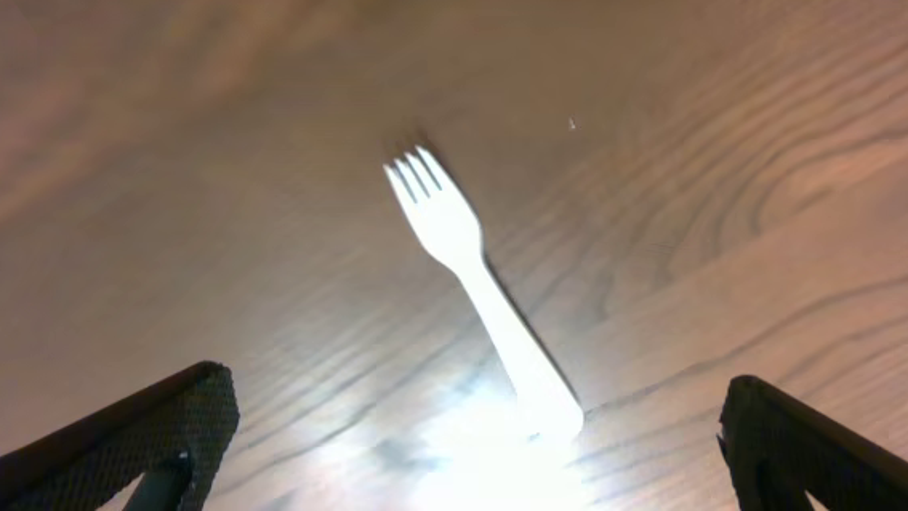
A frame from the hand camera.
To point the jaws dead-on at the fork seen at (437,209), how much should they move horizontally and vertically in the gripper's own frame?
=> 1.7 cm to the left, 2.3 cm down
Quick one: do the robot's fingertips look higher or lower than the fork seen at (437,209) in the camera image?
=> Lower
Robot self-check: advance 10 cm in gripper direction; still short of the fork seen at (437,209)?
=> Yes
